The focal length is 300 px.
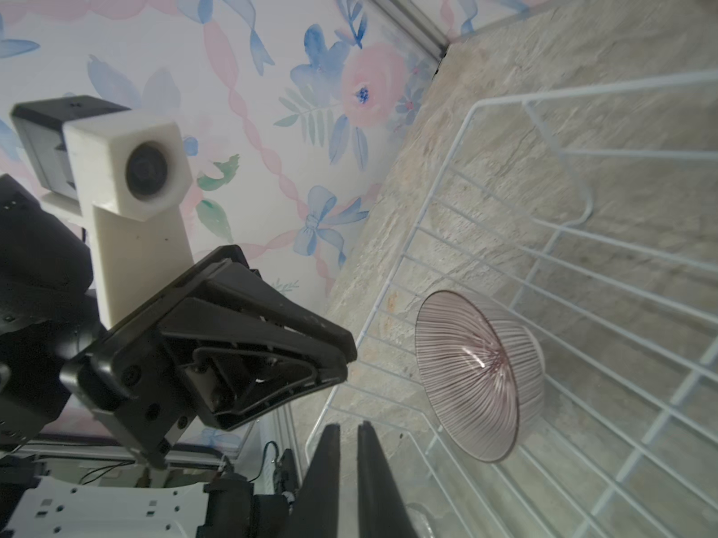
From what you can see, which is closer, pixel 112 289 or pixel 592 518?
pixel 112 289

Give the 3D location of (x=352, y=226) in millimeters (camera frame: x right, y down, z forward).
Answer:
(-18, -90, 681)

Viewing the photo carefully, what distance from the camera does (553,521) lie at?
210 mm

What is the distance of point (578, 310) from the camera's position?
22.5 centimetres

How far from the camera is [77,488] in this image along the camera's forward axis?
33.8cm

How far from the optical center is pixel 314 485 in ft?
0.222

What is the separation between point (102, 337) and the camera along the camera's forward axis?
11.7 centimetres

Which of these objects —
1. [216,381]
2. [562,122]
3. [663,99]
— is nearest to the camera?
[216,381]

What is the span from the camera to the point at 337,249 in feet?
2.258

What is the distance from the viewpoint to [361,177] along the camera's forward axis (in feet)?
2.126

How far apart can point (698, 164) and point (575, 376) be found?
0.150 meters

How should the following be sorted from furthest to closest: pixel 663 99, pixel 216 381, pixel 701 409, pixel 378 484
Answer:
pixel 663 99 > pixel 701 409 > pixel 216 381 > pixel 378 484

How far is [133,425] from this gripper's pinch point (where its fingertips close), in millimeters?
95

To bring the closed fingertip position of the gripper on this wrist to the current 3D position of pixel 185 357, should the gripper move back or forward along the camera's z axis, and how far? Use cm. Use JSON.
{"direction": "forward", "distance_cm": 3.5}

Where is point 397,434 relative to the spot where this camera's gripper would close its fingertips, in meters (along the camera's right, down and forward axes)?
(0.048, 0.129, 0.256)

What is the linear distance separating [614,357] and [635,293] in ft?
0.136

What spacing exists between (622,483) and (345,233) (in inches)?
22.20

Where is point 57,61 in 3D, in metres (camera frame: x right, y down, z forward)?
(-0.425, -0.275, 0.409)

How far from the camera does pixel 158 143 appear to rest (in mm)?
109

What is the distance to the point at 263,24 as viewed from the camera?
1.610 feet

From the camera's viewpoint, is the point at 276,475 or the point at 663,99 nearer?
the point at 663,99

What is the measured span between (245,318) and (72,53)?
21.73 inches

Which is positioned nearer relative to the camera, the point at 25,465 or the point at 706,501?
the point at 706,501

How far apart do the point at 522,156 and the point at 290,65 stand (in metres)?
0.422

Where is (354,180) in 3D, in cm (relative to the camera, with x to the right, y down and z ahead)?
(-1.2, -17.8, 64.4)

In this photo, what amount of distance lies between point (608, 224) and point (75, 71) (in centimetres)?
66.8

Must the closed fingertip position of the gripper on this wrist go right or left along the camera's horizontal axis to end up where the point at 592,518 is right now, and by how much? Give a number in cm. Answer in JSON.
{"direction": "right", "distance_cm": 14.8}
